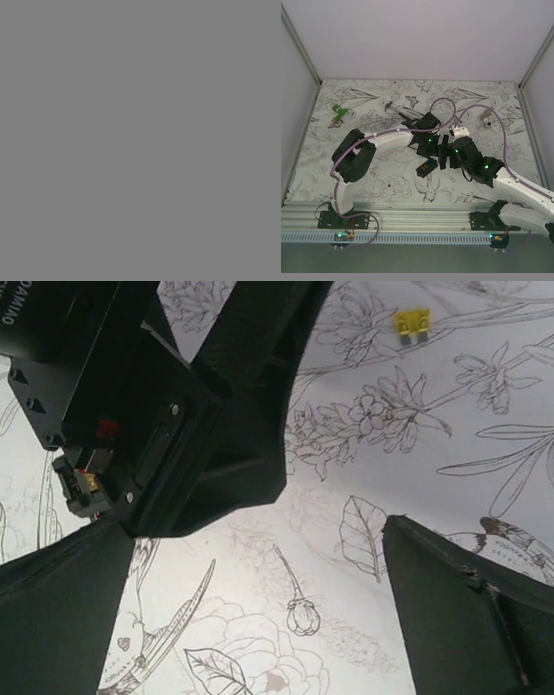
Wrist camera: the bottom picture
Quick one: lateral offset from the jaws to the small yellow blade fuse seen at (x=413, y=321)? Right by 8.8 cm
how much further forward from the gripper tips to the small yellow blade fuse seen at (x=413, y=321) 14.2 cm
